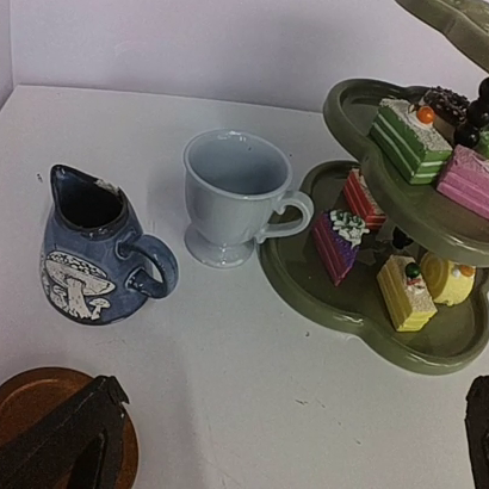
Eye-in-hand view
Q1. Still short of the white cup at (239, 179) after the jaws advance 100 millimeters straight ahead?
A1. Yes

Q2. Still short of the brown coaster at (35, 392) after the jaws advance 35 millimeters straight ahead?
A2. Yes

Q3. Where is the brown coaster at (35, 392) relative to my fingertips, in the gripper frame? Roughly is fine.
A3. 0.17 meters to the left; 0.12 meters down; 0.07 meters forward

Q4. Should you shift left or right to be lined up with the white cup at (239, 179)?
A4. Left

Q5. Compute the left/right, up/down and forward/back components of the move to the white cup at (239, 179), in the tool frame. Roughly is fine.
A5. 0.05 meters to the left; 0.05 meters down; 0.26 meters forward

